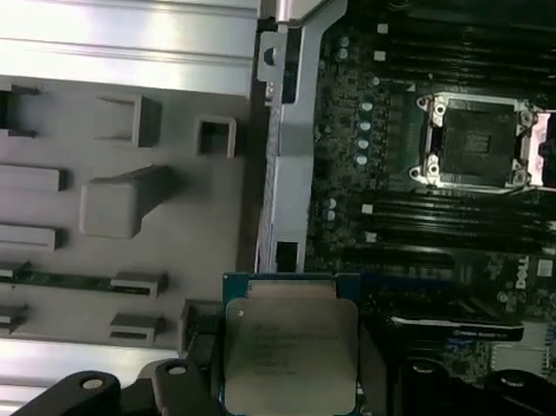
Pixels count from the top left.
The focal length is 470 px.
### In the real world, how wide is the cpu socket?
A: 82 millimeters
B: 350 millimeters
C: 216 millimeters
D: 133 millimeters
A

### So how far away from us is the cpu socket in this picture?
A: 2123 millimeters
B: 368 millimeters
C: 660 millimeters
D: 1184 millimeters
B

